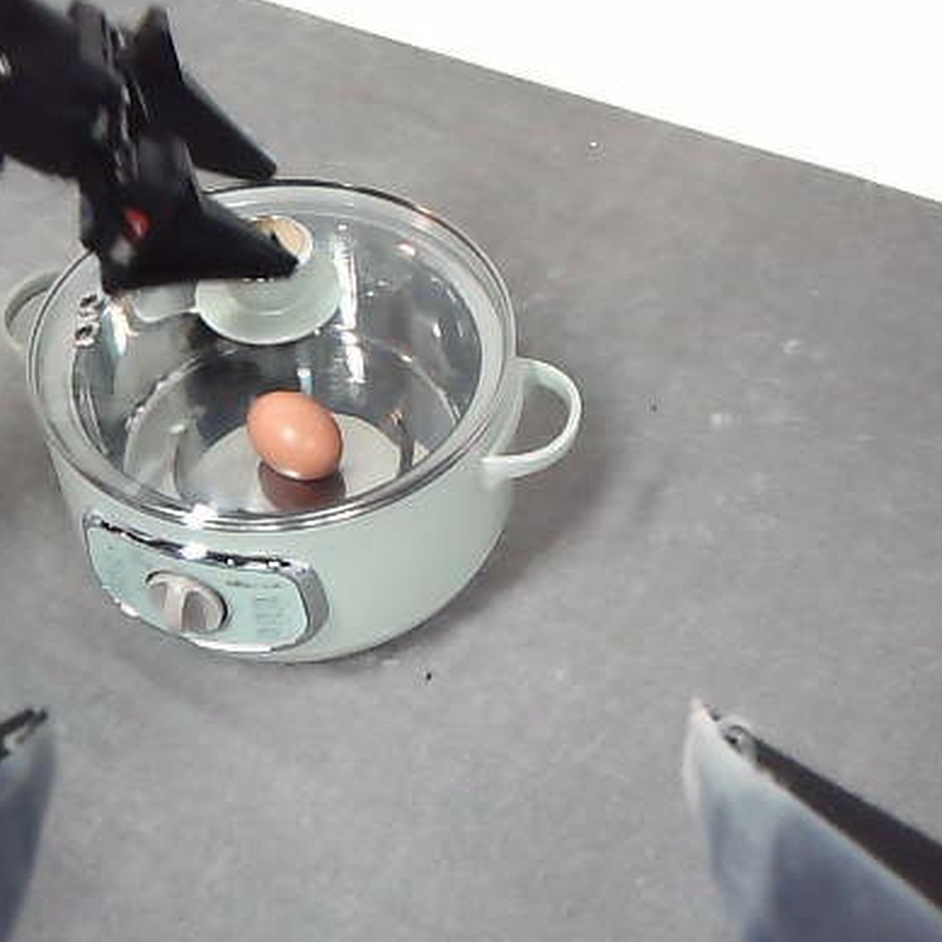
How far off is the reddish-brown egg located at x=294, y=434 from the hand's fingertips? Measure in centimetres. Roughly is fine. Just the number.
44

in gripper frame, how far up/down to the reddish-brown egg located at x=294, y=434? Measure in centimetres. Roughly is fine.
9 down

